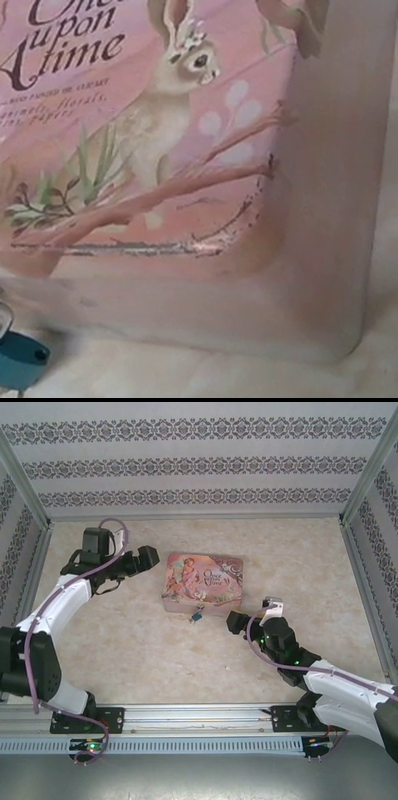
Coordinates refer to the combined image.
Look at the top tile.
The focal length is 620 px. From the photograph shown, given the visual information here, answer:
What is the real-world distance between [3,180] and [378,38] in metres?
0.144

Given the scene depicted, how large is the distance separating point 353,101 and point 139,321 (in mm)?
100

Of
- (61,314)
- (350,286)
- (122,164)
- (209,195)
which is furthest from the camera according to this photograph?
(61,314)

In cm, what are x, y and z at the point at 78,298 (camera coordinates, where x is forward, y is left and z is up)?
(19.6, 3.8, -3.1)

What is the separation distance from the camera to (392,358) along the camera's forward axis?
19.0cm

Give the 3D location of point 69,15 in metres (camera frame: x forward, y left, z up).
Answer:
(0.222, 0.048, 0.068)

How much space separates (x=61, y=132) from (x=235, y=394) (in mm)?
104

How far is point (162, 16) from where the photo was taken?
0.622ft

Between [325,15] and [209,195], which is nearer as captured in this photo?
[209,195]

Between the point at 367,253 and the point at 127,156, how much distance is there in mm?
92

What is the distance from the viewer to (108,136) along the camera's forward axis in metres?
0.172

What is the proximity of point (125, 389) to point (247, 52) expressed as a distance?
0.445 feet

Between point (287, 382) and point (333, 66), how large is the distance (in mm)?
102

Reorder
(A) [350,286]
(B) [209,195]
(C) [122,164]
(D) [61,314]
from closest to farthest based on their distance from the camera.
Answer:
1. (B) [209,195]
2. (C) [122,164]
3. (A) [350,286]
4. (D) [61,314]

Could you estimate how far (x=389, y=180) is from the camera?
0.222 meters

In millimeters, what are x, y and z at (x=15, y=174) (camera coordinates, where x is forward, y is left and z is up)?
(186, 56, 8)

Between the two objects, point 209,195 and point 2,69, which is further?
point 2,69

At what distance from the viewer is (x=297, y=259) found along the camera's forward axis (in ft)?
0.506

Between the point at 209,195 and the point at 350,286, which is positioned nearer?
the point at 209,195

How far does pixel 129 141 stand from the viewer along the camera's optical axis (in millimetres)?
166

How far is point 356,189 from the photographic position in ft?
0.641

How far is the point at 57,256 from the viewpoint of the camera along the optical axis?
6.35 inches

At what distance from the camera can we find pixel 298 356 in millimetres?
198
